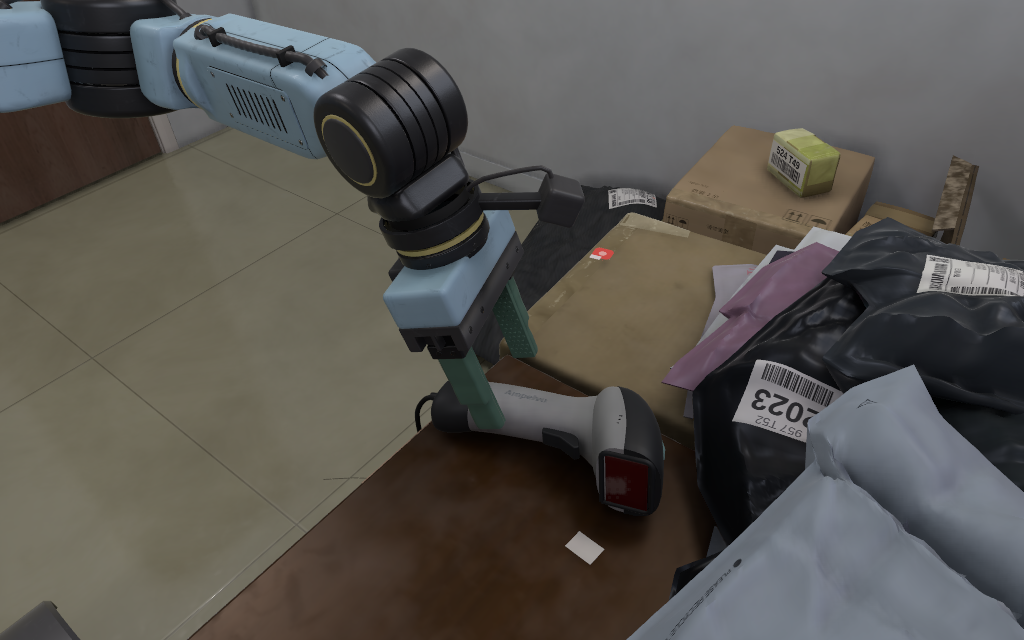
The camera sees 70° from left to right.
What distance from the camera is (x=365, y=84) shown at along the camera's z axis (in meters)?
0.409

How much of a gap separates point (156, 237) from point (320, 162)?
1.967ft

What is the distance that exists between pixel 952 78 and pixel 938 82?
2.4 cm

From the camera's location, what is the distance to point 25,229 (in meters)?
2.286

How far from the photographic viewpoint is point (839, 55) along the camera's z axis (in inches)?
58.59

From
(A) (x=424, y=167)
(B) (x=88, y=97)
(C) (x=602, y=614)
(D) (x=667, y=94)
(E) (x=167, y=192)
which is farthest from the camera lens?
(E) (x=167, y=192)

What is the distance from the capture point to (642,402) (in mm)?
530

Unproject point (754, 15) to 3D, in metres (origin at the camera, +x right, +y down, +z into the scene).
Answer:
(0.516, -0.648, 1.553)

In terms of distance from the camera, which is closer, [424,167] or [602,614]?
[424,167]

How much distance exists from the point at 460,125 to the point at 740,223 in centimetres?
104.4

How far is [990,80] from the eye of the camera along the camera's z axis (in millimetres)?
1346

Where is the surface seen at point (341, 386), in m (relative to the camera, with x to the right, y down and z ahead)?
(-0.396, 0.155, 1.695)

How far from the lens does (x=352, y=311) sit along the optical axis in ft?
6.242

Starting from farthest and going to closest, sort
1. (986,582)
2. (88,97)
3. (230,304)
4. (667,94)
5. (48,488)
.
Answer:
1. (230,304)
2. (667,94)
3. (48,488)
4. (88,97)
5. (986,582)

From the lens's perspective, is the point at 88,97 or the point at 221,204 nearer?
the point at 88,97

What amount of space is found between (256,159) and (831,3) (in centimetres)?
190.2

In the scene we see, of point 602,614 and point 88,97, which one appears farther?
point 88,97

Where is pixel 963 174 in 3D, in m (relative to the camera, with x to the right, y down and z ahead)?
(0.843, -0.272, 1.362)

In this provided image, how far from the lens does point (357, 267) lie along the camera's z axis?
205.0 centimetres

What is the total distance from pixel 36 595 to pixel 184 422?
1.411 ft

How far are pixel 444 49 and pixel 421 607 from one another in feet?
6.492

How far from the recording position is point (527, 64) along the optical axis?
2.013 metres

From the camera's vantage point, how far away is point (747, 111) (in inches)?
66.13
